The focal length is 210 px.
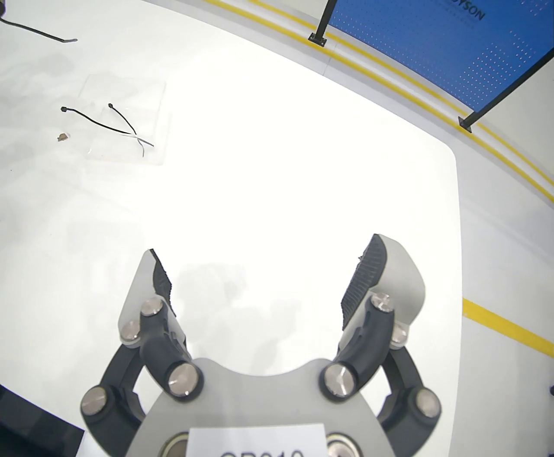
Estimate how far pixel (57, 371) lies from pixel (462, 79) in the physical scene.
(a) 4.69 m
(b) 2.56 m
(b)
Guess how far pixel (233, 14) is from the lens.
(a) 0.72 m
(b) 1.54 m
(b)
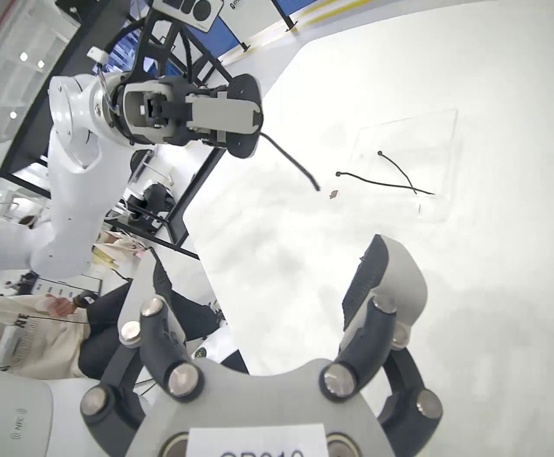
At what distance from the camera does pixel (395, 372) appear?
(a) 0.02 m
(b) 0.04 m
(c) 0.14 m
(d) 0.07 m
(d)
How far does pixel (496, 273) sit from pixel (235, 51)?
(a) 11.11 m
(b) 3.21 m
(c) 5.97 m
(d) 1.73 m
(b)
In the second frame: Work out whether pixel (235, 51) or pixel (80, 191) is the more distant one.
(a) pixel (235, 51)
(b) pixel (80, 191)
(a)
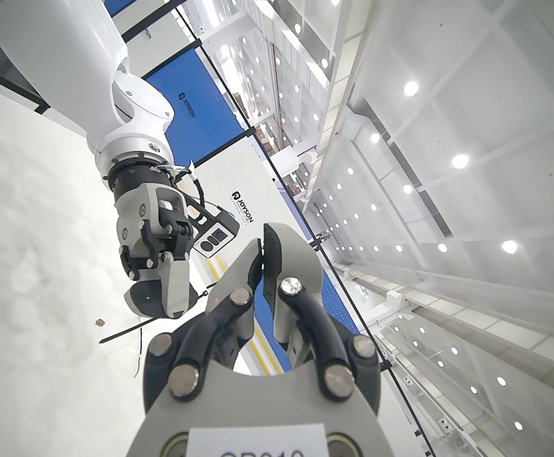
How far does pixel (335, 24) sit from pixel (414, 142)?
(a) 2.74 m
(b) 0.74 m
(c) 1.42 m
(a)
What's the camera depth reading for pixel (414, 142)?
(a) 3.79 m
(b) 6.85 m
(a)
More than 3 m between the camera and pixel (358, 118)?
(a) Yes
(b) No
(a)
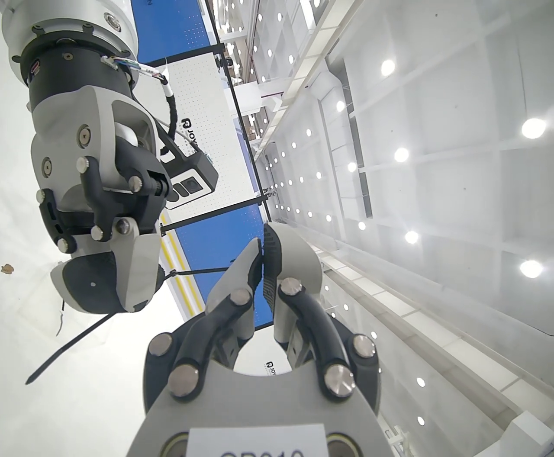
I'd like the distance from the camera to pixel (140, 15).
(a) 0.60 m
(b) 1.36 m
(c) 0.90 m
(b)
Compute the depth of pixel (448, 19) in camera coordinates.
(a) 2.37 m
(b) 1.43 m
(a)
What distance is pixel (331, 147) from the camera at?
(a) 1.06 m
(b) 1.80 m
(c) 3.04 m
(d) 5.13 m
(d)
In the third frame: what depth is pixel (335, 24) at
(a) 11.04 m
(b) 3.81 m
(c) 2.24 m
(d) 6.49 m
(b)
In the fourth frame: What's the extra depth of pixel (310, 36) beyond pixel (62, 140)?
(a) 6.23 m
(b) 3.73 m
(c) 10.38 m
(b)
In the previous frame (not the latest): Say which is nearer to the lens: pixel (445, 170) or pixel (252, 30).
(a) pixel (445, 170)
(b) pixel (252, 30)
(a)
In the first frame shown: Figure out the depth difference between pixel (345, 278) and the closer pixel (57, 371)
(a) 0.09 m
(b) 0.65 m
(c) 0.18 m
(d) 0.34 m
(a)
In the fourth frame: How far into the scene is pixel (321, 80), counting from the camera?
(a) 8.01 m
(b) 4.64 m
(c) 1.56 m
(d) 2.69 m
(b)
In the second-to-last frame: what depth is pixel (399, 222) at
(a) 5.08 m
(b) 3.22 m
(a)
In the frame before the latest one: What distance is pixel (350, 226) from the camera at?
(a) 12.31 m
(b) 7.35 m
(b)
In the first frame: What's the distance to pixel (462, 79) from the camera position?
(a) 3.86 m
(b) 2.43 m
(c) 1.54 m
(c)
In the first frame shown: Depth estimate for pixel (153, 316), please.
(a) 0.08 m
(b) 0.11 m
(a)
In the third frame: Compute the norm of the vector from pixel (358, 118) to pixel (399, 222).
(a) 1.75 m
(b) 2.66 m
(b)
